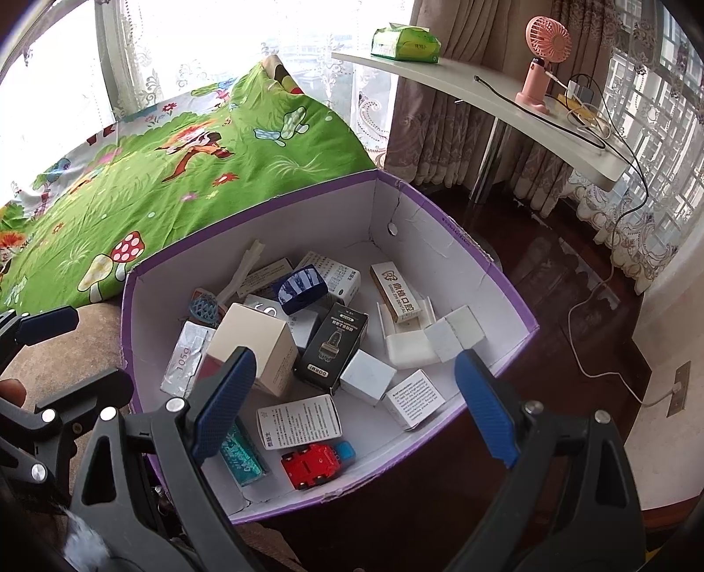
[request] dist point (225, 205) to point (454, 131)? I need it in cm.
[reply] 100.8 cm
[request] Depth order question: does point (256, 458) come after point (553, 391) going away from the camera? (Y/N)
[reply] N
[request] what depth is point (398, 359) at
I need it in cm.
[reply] 25.5 cm
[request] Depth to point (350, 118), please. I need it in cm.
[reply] 84.5 cm
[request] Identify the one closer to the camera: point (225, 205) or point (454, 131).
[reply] point (225, 205)
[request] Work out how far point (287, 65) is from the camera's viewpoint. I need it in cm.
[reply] 56.9 cm
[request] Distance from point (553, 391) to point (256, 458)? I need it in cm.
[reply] 110.3 cm
